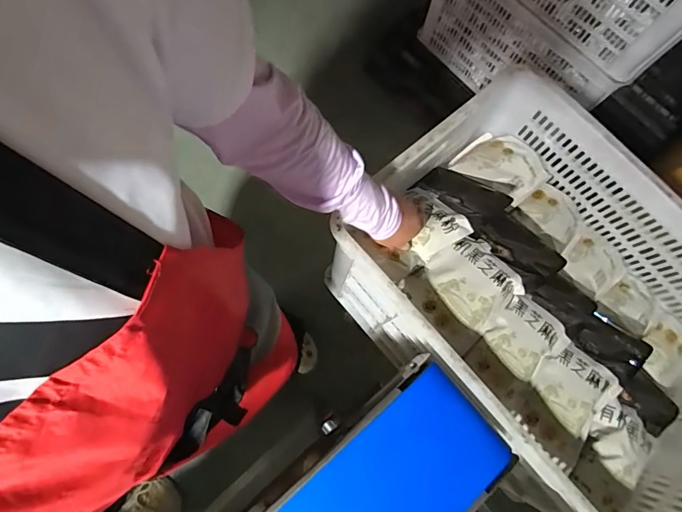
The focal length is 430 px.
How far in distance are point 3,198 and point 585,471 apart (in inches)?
28.24

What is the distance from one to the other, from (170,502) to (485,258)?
43.15 inches

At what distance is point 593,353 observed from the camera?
665 mm

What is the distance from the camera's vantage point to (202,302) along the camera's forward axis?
27.9 centimetres

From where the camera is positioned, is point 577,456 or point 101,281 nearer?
point 101,281

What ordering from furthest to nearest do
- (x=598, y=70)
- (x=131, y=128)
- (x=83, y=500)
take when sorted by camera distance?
(x=598, y=70) → (x=83, y=500) → (x=131, y=128)

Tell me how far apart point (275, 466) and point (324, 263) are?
2.118 feet

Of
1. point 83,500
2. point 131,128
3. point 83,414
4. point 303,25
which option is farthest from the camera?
point 303,25

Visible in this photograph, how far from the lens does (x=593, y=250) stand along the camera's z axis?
2.419 ft

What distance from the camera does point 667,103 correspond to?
4.958ft

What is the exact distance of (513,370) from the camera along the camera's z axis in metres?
0.612

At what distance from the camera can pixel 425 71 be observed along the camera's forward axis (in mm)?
1424

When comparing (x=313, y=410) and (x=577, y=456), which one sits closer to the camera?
(x=577, y=456)

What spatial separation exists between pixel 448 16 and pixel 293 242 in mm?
828

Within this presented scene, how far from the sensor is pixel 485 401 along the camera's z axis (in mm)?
523

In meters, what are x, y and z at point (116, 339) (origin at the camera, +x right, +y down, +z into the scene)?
(-0.108, 0.040, 0.205)

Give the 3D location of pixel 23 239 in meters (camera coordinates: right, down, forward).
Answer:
(-0.121, -0.006, 0.162)

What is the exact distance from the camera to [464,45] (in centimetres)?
131.0

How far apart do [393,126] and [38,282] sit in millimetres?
1443

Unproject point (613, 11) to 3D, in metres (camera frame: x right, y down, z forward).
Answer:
(0.602, -0.541, 0.941)

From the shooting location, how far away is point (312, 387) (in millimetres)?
1471

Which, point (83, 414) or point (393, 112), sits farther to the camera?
point (393, 112)

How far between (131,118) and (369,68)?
57.19 inches
